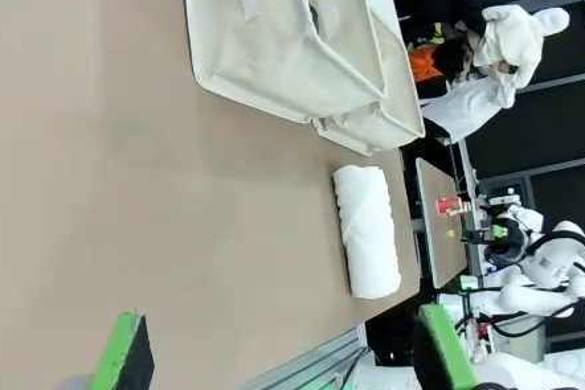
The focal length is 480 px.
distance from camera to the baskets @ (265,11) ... 45.3 centimeters
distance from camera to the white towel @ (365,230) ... 73.4 centimeters
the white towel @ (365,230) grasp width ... 8.7 centimeters
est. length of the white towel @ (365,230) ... 20.9 centimeters
